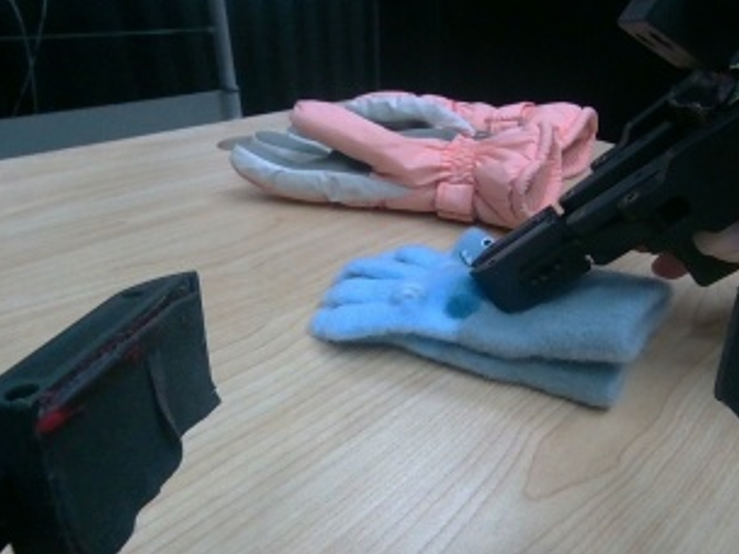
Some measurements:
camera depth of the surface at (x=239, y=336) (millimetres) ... 227
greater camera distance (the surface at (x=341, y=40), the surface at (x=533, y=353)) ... surface at (x=341, y=40)
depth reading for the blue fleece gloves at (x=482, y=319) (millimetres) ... 199
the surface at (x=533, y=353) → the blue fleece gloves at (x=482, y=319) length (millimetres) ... 24
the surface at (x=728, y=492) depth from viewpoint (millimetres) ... 149
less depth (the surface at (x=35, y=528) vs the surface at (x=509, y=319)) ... surface at (x=35, y=528)
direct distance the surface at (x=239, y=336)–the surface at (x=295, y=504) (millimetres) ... 89
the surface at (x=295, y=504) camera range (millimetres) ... 154
